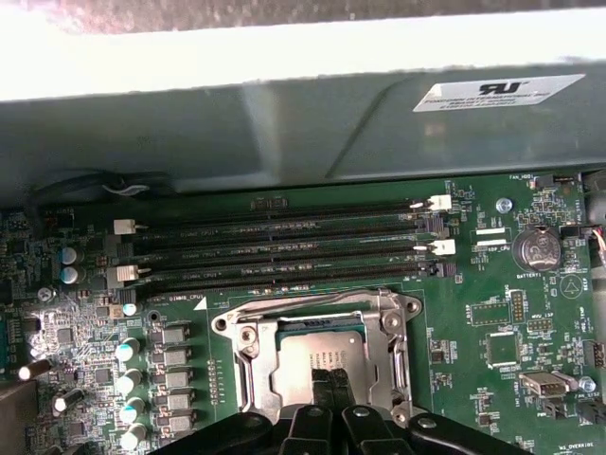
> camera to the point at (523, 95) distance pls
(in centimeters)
Around 8.2 cm.
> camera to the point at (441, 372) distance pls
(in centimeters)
Around 18.6 cm.
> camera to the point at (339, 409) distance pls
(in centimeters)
Around 11.6 cm.
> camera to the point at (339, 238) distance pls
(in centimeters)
Around 18.3 cm.
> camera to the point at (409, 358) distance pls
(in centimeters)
Around 18.6 cm.
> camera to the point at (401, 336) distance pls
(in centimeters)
Around 18.0 cm.
